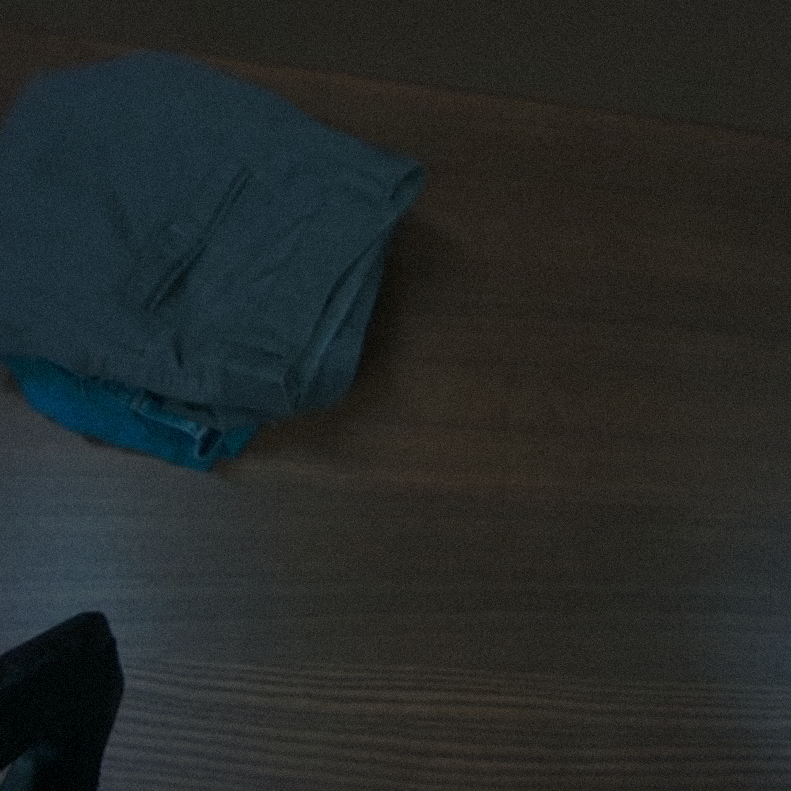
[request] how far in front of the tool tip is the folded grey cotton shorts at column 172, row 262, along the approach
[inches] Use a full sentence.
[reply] The gripper's remaining advance to be level with the folded grey cotton shorts at column 172, row 262 is 15.0 in.
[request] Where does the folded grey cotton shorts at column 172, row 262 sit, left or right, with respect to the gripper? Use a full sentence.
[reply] The folded grey cotton shorts at column 172, row 262 is positioned to the gripper's left.
